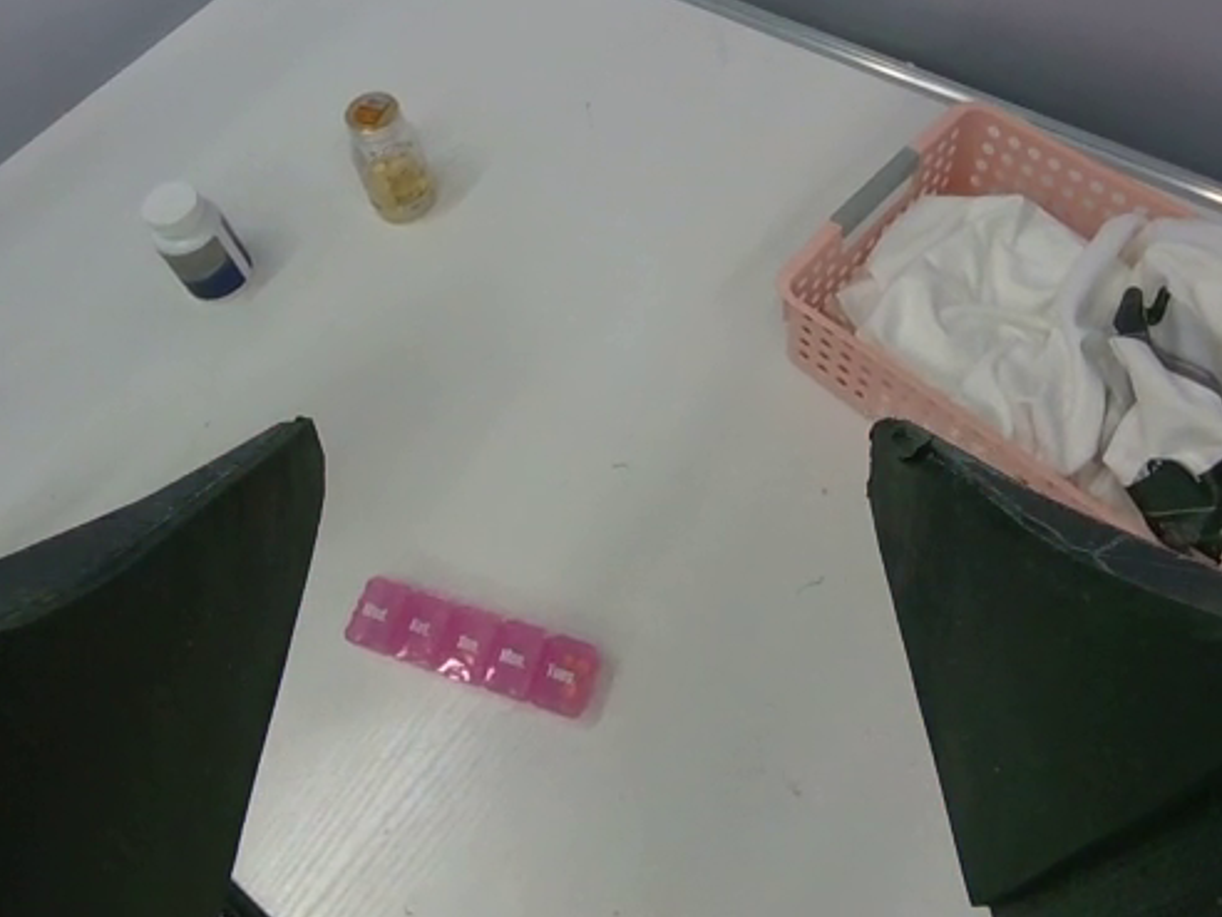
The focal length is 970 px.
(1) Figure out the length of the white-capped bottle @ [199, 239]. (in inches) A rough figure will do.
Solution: 3
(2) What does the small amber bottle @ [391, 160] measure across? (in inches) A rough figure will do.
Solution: 2
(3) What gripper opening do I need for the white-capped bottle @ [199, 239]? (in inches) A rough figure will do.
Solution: 2
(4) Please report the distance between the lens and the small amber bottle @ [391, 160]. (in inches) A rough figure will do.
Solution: 27
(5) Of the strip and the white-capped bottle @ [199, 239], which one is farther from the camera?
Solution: white-capped bottle
